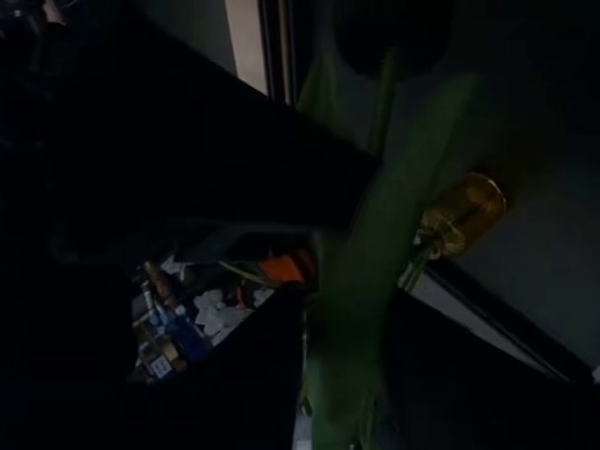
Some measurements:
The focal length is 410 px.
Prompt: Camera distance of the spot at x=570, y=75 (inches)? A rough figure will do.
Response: approx. 12 in

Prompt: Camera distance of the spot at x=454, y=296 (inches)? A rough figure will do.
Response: approx. 21 in

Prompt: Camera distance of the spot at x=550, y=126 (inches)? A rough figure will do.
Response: approx. 13 in

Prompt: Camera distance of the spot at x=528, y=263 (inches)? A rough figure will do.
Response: approx. 17 in

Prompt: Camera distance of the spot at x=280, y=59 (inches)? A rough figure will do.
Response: approx. 22 in

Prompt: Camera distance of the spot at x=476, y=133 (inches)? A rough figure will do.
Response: approx. 15 in

